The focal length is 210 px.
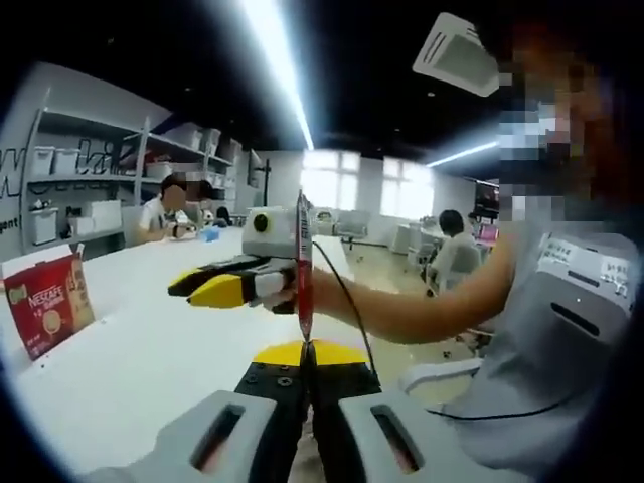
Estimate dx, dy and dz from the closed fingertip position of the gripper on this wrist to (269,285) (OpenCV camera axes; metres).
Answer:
(-0.045, -0.008, 0.088)

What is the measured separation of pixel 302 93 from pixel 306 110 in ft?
1.966

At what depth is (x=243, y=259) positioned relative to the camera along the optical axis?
261mm

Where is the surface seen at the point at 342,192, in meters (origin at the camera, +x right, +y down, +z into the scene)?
(0.647, -1.233, 5.012)

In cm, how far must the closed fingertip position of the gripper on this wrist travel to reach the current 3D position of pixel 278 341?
32.4

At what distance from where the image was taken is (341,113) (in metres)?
3.253

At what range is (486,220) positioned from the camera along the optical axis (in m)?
2.238

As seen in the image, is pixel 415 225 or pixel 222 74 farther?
pixel 415 225

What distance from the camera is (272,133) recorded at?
4329 millimetres

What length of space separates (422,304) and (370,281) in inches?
110.53

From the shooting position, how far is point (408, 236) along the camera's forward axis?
4.820 meters

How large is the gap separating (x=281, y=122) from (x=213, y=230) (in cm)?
338.3

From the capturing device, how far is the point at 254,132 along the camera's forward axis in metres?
4.194

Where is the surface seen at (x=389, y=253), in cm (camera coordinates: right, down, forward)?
(182.5, 22.5, 502.7)

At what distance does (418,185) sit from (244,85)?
453.4 cm

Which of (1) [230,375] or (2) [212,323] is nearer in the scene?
(1) [230,375]

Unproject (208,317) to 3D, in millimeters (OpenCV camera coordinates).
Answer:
(-256, 176, 443)

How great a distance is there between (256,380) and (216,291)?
115mm

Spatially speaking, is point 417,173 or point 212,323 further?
point 417,173

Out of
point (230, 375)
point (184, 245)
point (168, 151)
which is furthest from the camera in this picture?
point (168, 151)

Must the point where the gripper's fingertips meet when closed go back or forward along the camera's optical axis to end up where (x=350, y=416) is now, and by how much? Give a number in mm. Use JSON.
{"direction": "back", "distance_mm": 78}

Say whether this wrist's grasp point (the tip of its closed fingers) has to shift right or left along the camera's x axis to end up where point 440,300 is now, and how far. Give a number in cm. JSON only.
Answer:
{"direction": "right", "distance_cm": 21.8}

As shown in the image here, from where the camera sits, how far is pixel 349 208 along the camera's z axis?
16.511 feet

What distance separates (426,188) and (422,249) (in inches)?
79.20

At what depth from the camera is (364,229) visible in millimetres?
4688

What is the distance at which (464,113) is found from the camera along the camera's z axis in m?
2.175

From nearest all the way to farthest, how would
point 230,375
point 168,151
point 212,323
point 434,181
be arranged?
point 230,375, point 212,323, point 168,151, point 434,181
